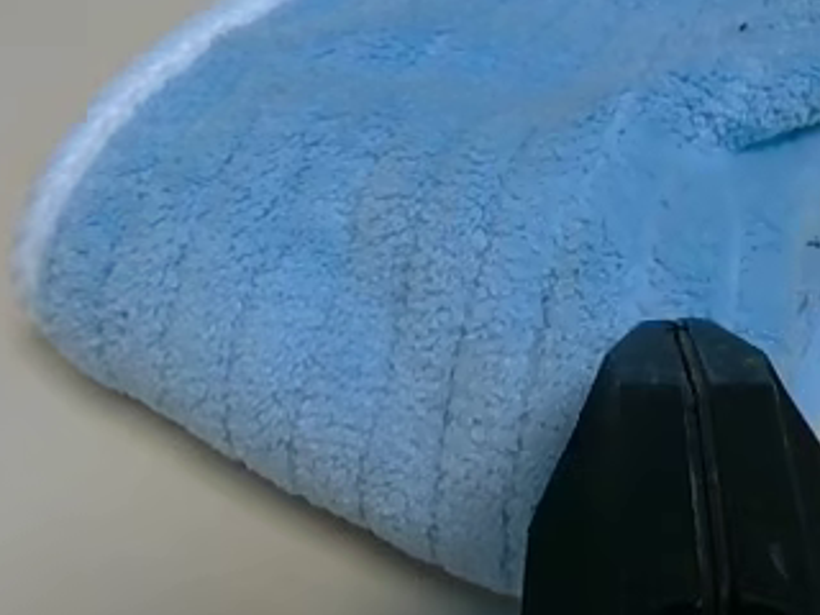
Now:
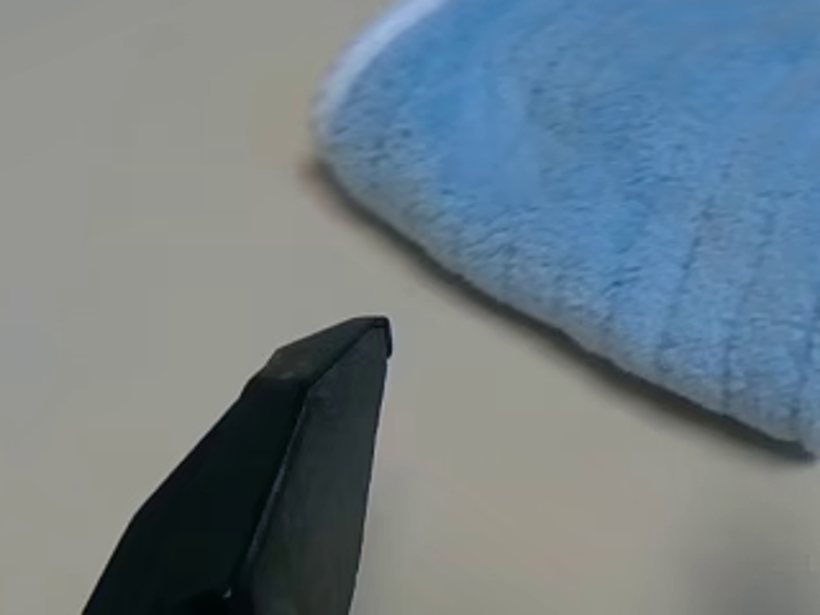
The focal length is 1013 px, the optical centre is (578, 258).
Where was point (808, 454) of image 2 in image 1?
out of view
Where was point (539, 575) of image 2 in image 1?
out of view
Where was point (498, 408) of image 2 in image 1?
out of view
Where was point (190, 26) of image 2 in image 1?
out of view
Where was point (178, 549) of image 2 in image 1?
on the gripper
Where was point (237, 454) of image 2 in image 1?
on the gripper
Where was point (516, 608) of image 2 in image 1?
out of view
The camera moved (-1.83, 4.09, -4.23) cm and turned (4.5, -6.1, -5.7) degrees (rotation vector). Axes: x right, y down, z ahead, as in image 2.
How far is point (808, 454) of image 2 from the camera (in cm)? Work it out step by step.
Match in image 1: out of view, so can't triangulate
Depth ~ 19.4 cm
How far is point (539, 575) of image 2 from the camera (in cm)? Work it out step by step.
Match in image 1: out of view, so can't triangulate
Depth ~ 17.2 cm
